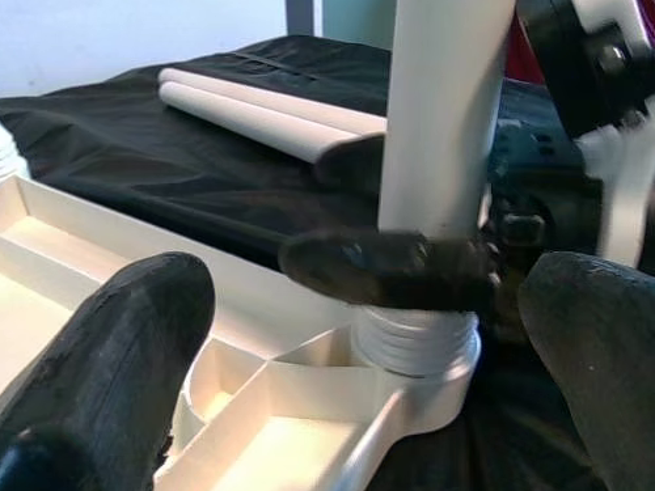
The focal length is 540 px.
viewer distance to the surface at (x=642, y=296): 0.072 meters.
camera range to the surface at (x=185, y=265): 0.094 meters.
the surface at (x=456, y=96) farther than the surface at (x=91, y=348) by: 0.109 meters.
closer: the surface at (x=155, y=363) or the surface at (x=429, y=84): The surface at (x=155, y=363).
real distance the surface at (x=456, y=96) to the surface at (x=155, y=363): 0.137 meters.
